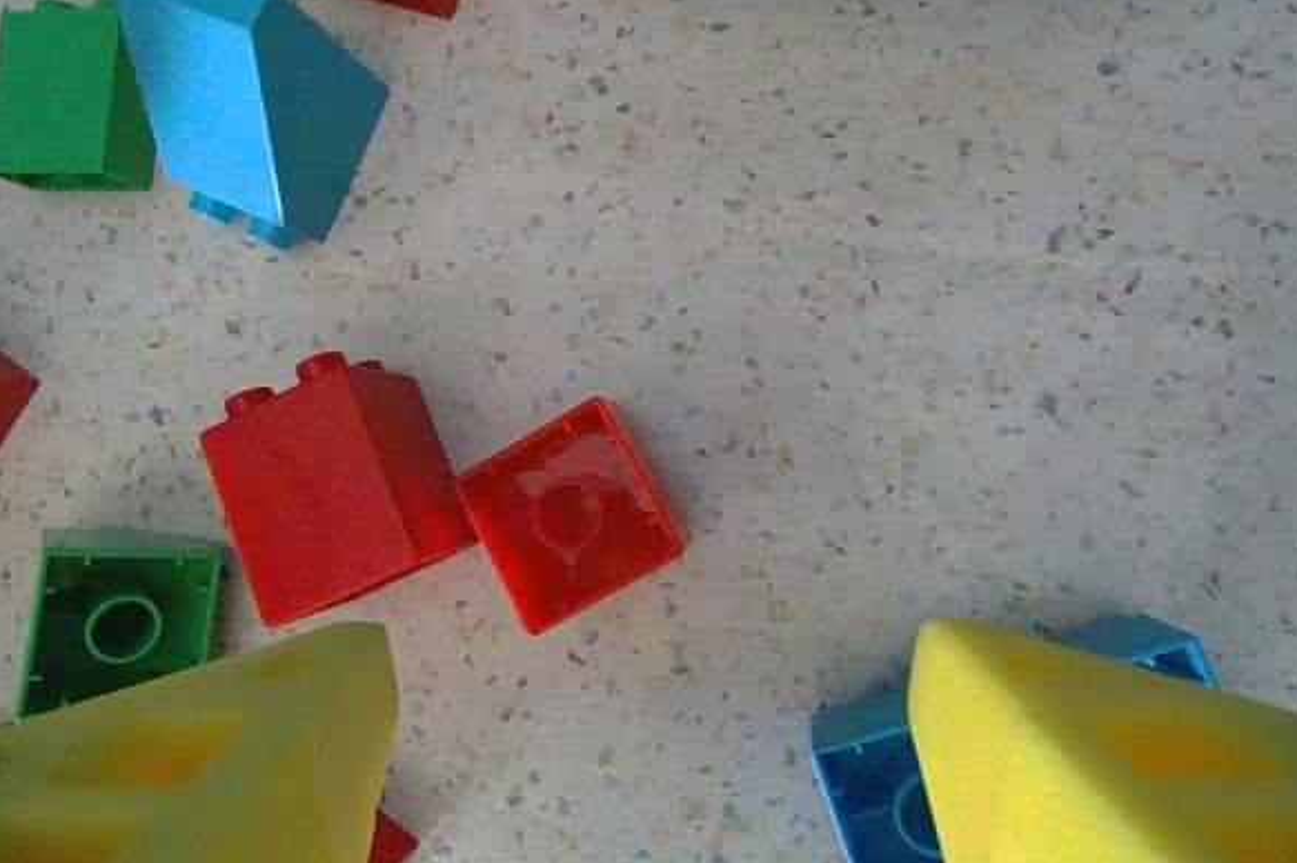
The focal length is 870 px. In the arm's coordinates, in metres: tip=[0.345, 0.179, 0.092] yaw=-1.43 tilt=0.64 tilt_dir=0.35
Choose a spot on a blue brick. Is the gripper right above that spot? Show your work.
Blue brick: at (265, 110)
Spot straight below the gripper: (711, 582)
Offset right in the image ≈ -0.077 m
Offset up in the image ≈ 0.088 m
Image right, in the arm's axes = (cos(yaw), sin(yaw)) = (cos(-1.43), sin(-1.43)) = (0.140, -0.990)
Image up, in the arm's axes = (-sin(yaw), cos(yaw)) = (0.990, 0.140)
Move = offset right × image right + offset up × image up = -0.077 × (0.140, -0.990) + 0.088 × (0.990, 0.140) = (0.076, 0.089) m
Target = tip + move = (0.345, 0.179) + (0.076, 0.089) = (0.421, 0.268) m
Length of the move = √(0.076² + 0.089²) = 0.117 m
Lined up (within 0.02 m)? 0.117 ≥ 0.02, so no
